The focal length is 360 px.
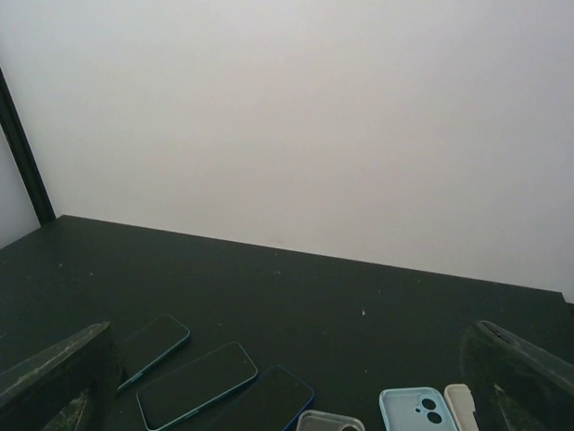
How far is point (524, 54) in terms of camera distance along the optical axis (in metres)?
0.478

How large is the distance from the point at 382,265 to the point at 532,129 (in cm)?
32.4

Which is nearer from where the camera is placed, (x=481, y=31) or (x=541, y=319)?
(x=481, y=31)

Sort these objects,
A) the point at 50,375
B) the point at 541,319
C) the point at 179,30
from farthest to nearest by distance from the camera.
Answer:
the point at 179,30
the point at 541,319
the point at 50,375

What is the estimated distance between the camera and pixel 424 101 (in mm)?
542

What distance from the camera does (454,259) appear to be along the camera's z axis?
2.110ft

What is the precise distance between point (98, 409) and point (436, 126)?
1.872 feet

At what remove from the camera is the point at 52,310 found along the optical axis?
1.968ft

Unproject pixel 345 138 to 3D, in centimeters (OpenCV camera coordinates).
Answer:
(9.7, -12.8, 60.5)

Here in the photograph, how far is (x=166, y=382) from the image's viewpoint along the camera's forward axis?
0.467 m

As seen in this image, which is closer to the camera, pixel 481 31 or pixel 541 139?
pixel 481 31

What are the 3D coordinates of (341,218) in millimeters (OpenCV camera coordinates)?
(101, 5, 675)

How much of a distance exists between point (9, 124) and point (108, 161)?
25.3 cm

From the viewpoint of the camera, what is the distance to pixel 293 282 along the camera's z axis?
2.141ft

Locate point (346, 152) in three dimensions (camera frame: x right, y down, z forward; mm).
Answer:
(100, -106, 615)

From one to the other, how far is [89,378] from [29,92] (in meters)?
0.919

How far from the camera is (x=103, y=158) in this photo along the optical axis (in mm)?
793

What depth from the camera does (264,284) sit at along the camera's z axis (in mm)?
650

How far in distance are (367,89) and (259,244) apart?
1.230 feet

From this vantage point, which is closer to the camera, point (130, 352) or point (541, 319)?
point (130, 352)

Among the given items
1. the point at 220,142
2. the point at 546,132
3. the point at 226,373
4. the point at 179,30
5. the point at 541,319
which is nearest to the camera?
the point at 226,373

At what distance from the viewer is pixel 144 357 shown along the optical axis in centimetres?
50.7

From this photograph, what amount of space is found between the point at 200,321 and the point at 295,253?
239mm
